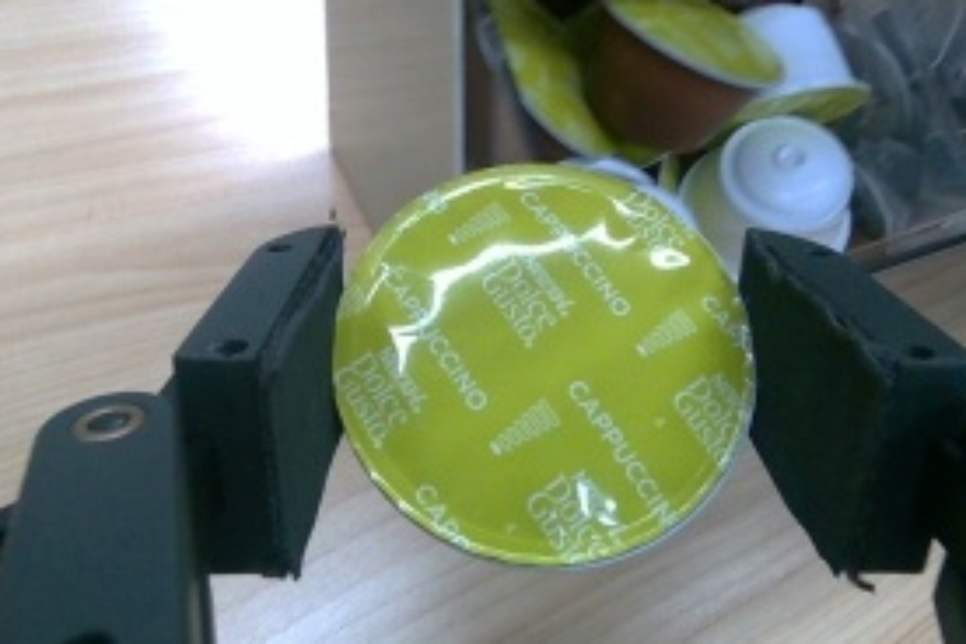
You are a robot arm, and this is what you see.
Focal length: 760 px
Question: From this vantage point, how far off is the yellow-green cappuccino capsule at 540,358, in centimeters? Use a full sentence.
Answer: In camera coordinates, the yellow-green cappuccino capsule at 540,358 has a depth of 8.6 cm.

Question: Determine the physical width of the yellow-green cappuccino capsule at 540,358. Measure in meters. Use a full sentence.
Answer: The real-world width of the yellow-green cappuccino capsule at 540,358 is close to 0.049 m.

